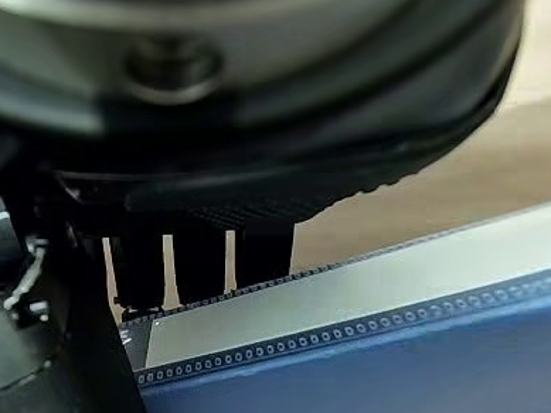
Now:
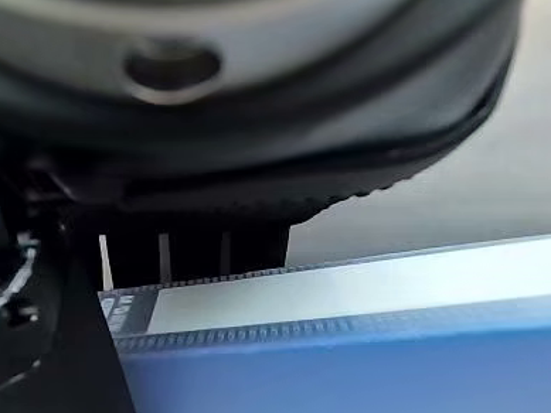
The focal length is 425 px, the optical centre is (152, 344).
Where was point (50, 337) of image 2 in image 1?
on the gripper
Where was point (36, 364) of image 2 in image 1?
on the gripper
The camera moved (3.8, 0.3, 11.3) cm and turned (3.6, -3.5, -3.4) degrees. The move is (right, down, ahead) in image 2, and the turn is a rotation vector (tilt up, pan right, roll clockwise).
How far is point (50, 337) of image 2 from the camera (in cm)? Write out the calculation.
In image 1: it moves with the camera, so can't triangulate
Depth ≈ 6.2 cm
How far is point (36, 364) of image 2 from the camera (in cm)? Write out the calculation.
In image 1: it moves with the camera, so can't triangulate
Depth ≈ 6.3 cm
